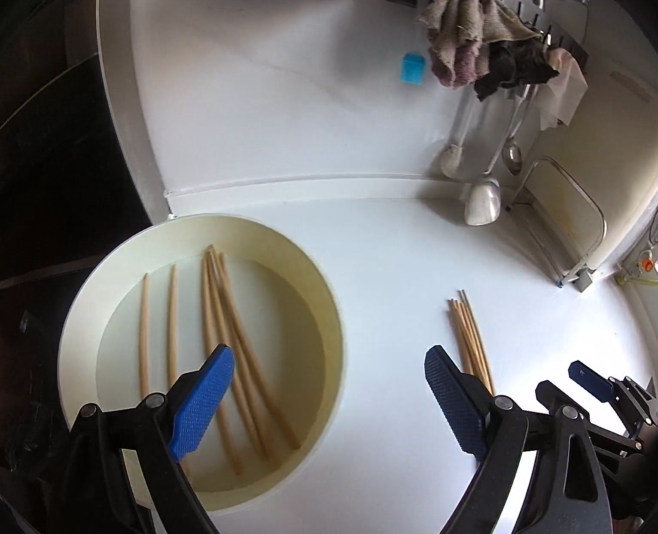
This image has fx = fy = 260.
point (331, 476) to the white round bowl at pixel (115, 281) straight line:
30.9 centimeters
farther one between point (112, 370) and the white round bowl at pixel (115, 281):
the white round bowl at pixel (115, 281)
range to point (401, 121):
34.4 centimeters
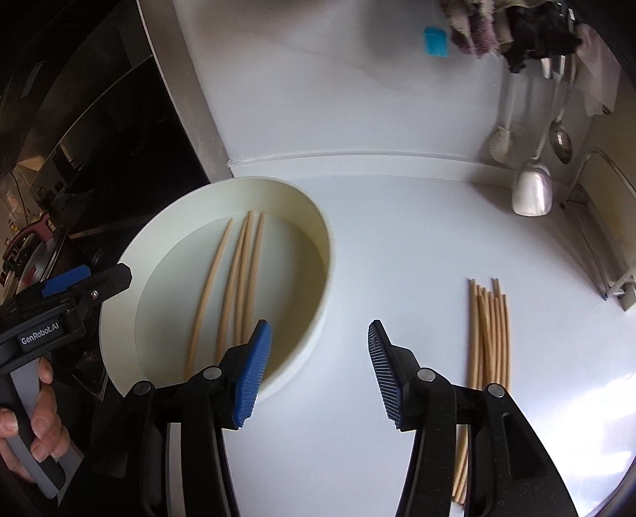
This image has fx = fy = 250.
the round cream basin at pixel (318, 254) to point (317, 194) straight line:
14.3 centimeters
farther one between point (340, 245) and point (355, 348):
point (340, 245)
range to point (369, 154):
35.7 centimeters
